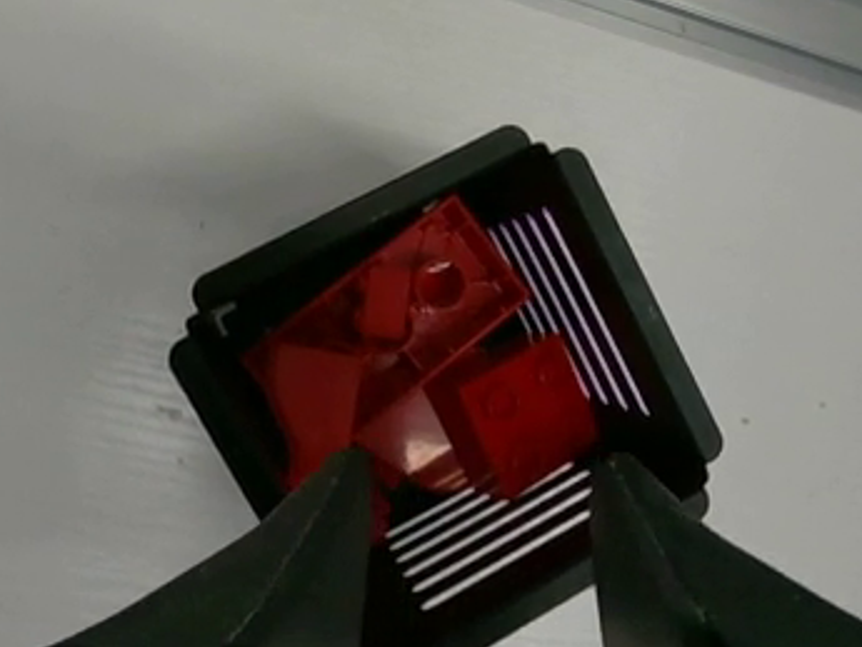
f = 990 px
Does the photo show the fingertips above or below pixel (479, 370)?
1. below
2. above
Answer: 1.
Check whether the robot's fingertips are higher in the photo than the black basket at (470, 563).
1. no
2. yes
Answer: 2.
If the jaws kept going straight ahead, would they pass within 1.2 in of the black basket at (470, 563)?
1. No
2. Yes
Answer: 1.
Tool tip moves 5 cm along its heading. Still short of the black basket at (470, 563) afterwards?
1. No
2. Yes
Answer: 1.
